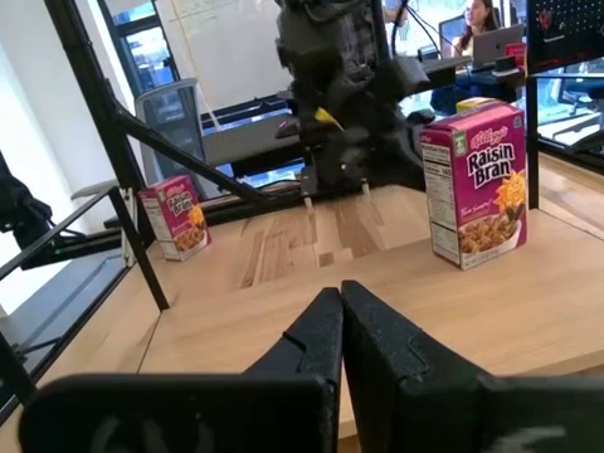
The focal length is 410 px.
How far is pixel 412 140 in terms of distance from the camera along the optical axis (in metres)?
0.443

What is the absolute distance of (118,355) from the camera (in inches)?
17.44

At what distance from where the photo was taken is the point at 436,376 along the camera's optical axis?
0.192ft

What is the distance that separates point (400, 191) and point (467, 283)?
0.381 meters

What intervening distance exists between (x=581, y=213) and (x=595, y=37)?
2132 mm

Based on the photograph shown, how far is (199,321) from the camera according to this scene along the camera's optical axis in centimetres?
38.5

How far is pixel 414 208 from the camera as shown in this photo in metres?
0.619

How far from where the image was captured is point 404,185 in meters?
0.434

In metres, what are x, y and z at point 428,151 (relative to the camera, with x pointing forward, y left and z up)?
(0.343, -0.107, 0.063)

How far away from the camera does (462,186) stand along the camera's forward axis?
32.9 cm

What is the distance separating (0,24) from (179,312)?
11.902 feet

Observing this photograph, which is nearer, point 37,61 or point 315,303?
point 315,303

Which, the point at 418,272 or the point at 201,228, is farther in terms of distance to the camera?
the point at 201,228

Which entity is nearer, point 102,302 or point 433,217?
point 433,217

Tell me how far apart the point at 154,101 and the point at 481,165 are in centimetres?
156.5

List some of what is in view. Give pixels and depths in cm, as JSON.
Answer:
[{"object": "box", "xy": [473, 189], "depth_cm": 33.2}]

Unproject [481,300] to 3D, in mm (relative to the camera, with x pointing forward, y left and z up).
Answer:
(315, -139, -57)

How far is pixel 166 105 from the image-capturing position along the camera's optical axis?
5.540ft
